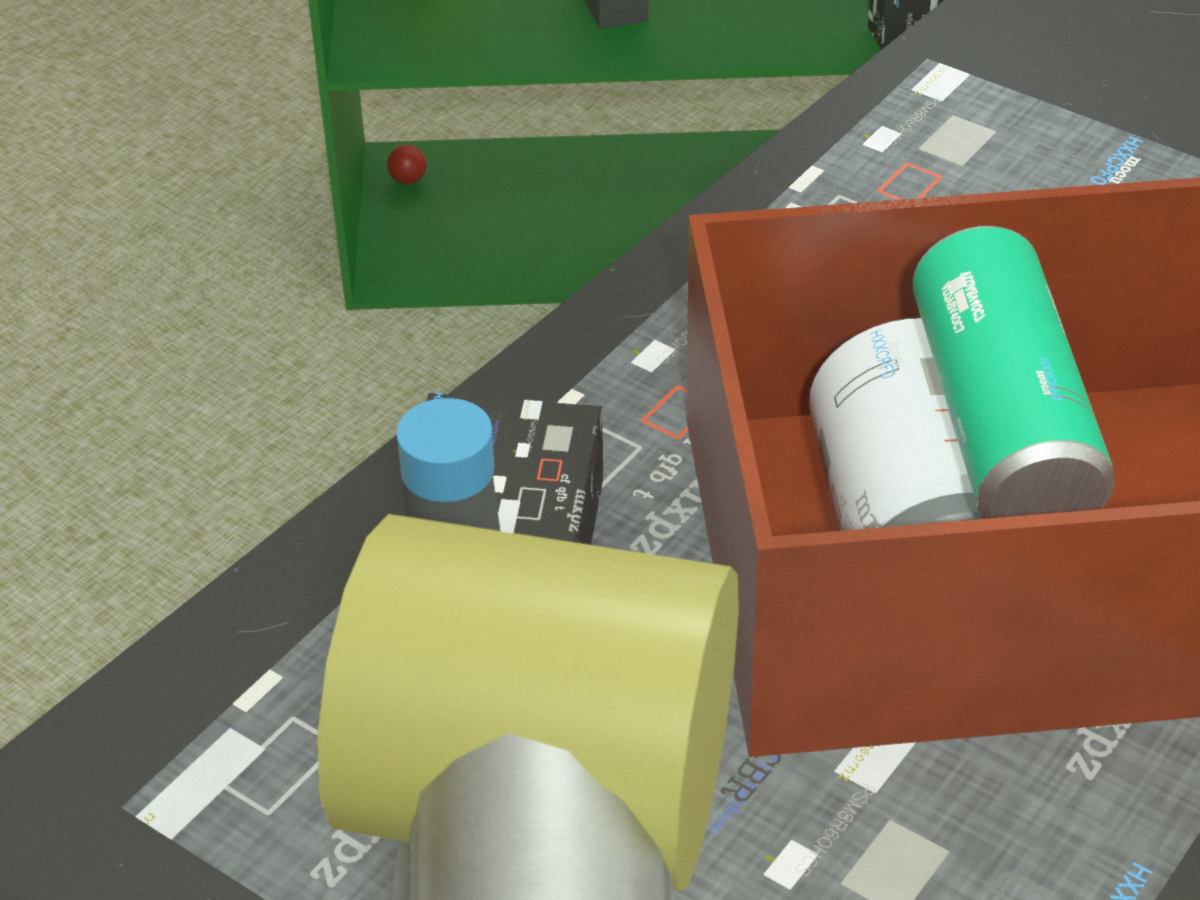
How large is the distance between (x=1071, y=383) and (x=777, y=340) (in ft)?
0.584

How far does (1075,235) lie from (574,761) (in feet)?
1.773

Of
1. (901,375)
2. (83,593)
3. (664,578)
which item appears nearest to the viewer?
(664,578)

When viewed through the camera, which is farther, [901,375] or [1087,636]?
[901,375]

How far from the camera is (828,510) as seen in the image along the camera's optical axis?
1019mm

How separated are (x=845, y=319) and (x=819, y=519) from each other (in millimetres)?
90

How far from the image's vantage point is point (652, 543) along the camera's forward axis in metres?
1.010

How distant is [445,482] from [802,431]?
1.194 ft

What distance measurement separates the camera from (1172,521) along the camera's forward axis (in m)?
0.851

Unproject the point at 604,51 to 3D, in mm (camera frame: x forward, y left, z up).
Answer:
(2184, -4, 379)

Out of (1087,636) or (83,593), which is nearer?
(1087,636)

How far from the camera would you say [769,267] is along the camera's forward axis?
3.283ft

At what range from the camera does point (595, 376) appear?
109.0cm

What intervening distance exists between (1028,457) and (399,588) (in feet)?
1.212

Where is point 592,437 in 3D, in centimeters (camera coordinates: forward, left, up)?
(99.3, 0.3, 0.5)

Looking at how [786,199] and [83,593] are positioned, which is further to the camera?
[83,593]

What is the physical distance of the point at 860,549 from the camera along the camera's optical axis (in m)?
0.845

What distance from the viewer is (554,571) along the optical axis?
0.558m

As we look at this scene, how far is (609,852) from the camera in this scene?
52.9 cm

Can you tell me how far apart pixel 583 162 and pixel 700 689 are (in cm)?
199.7

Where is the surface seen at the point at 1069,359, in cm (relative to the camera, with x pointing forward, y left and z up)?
(90.1, -18.4, 3.5)

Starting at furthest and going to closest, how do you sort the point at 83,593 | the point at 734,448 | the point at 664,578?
the point at 83,593 > the point at 734,448 > the point at 664,578

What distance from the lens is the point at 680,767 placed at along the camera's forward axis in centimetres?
53.4
